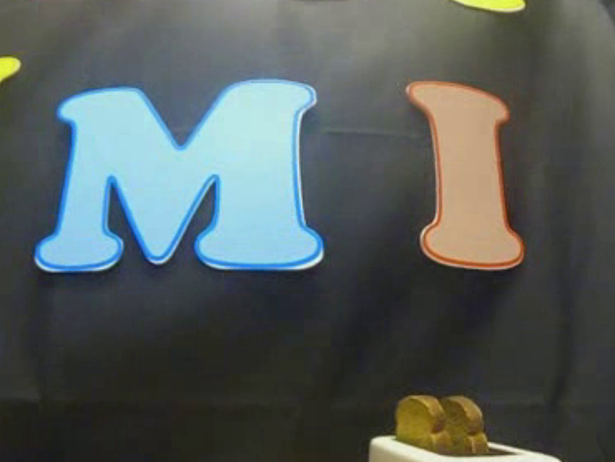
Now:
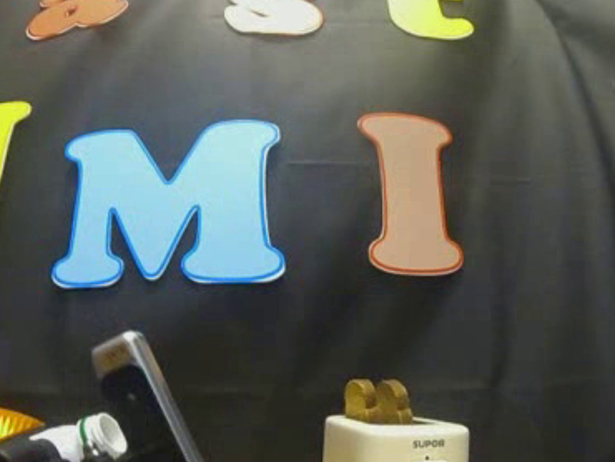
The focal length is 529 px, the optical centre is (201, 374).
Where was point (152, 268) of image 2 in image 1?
[158, 249]
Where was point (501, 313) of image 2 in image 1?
[565, 317]
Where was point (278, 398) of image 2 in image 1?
[308, 412]
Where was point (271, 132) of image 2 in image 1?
[305, 94]
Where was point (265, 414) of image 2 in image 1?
[292, 432]
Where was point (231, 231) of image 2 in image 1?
[257, 207]
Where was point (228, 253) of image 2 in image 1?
[253, 233]
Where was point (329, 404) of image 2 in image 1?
[372, 422]
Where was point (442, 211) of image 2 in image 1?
[502, 196]
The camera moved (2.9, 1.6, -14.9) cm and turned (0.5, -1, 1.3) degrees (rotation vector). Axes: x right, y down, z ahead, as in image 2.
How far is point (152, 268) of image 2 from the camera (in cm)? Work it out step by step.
In image 1: (158, 249)
Lens distortion: too large to triangulate
Depth: about 78.1 cm
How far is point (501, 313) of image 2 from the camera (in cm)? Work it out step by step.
In image 1: (565, 317)
Lens distortion: too large to triangulate
Depth: about 72.6 cm
